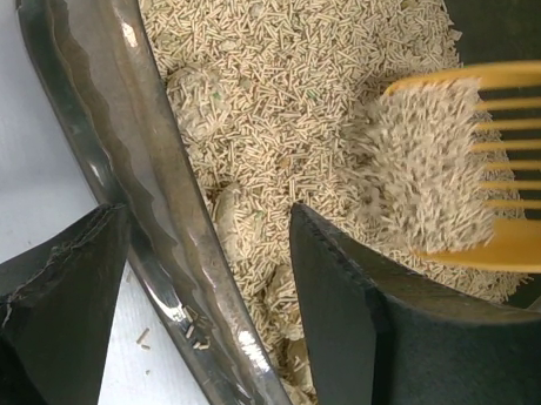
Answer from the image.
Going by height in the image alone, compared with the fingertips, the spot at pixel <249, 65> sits higher.
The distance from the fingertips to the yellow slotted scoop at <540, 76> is 20.0 cm.
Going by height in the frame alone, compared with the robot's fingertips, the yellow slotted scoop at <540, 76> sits higher.
